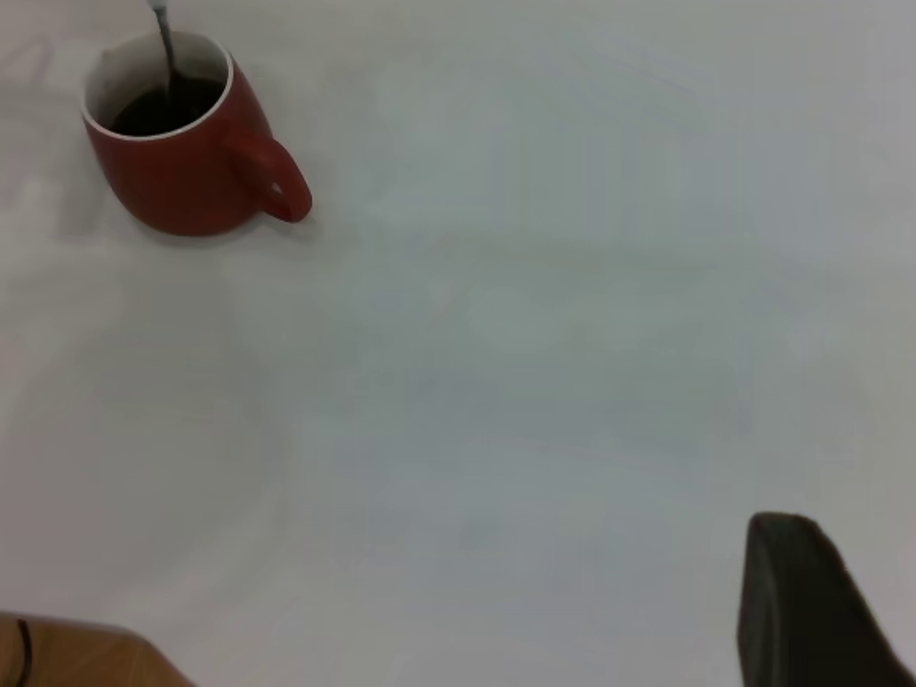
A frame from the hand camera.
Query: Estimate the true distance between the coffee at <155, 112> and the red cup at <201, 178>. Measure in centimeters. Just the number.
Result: 6.2
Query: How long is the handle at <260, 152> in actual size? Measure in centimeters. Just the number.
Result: 5.8
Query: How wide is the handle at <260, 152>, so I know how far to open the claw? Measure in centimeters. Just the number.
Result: 2.9
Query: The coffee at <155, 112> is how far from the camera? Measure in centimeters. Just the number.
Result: 55.9
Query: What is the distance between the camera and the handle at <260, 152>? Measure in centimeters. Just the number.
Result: 52.7
